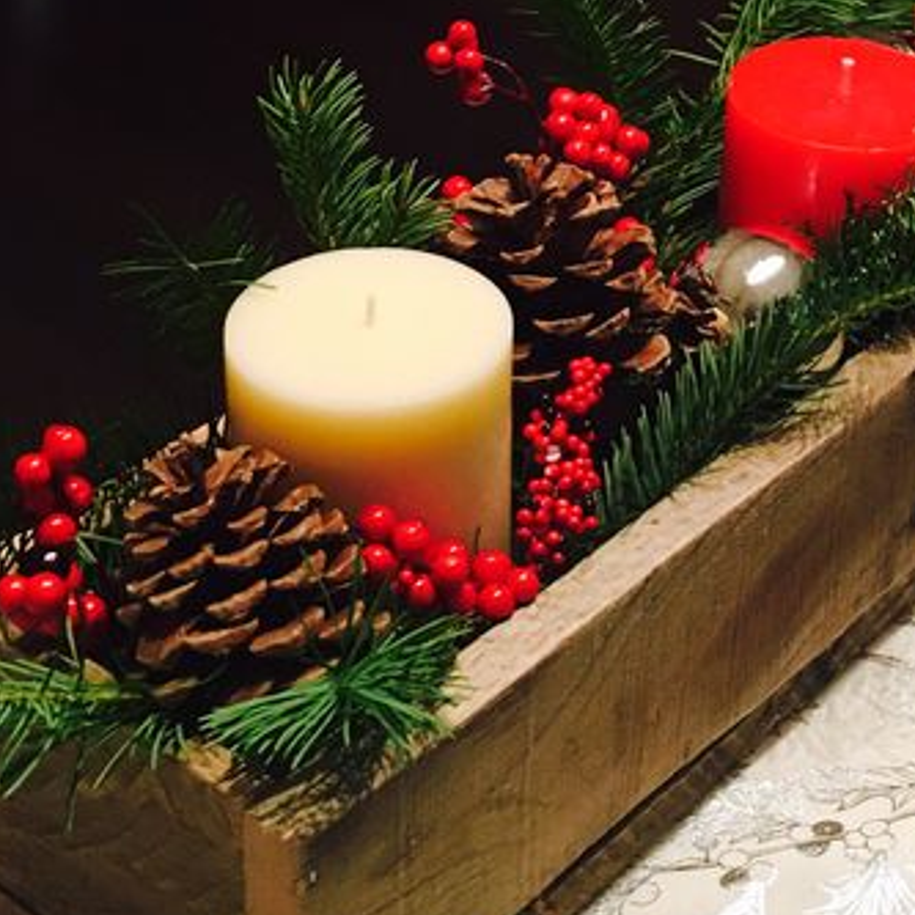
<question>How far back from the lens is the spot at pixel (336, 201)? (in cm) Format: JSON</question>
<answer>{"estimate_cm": 111.3}</answer>
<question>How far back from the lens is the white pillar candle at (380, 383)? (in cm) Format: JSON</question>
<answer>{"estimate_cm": 96.0}</answer>
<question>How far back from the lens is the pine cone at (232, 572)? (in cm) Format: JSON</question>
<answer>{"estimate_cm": 91.8}</answer>
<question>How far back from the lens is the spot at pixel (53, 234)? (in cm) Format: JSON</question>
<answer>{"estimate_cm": 130.8}</answer>
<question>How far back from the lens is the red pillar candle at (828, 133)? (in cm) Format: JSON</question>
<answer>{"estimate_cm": 115.0}</answer>
